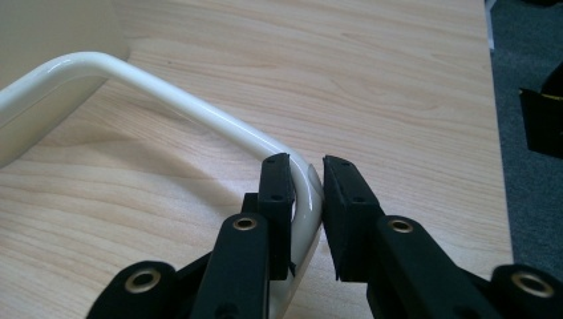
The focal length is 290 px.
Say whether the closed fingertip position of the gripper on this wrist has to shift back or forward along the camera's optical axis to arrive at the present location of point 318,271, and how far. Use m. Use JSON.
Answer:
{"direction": "forward", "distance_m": 0.026}

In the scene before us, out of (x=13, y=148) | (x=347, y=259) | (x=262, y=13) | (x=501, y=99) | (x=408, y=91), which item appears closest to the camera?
(x=347, y=259)

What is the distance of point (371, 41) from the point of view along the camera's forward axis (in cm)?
24.5

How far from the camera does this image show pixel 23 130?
0.556 ft

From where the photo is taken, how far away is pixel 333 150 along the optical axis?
180 millimetres

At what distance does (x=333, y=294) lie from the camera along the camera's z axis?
0.437 ft

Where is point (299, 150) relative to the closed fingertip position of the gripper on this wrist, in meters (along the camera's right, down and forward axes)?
(0.003, -0.012, 0.067)

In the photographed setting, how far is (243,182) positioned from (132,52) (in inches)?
6.06

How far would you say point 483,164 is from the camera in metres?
0.177

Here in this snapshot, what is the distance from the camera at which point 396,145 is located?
0.183 metres

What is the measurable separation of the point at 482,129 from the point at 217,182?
177mm

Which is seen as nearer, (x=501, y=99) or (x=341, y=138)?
(x=341, y=138)

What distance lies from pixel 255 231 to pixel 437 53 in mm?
244

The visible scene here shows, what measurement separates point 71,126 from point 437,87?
0.258 m

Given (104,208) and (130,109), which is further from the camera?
(130,109)

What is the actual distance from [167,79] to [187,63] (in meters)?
0.022

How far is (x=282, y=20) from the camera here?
0.261m

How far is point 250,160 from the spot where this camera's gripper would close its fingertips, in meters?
0.069

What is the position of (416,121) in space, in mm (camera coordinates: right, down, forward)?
(92, -26, 195)

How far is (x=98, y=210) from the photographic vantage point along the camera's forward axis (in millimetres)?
154

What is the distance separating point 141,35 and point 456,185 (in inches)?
10.35

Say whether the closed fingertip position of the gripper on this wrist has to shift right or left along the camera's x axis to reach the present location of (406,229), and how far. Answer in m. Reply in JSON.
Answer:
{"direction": "right", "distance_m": 0.020}

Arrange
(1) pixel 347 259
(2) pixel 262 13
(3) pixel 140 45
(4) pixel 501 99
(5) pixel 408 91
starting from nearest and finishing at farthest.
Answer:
(1) pixel 347 259 → (5) pixel 408 91 → (3) pixel 140 45 → (2) pixel 262 13 → (4) pixel 501 99

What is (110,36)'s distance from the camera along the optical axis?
20.4 cm

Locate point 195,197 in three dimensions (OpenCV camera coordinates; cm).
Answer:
(-4.7, 2.1, 16.0)

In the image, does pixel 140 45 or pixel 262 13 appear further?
pixel 262 13

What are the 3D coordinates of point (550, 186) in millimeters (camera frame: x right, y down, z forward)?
(868, 89, 925)
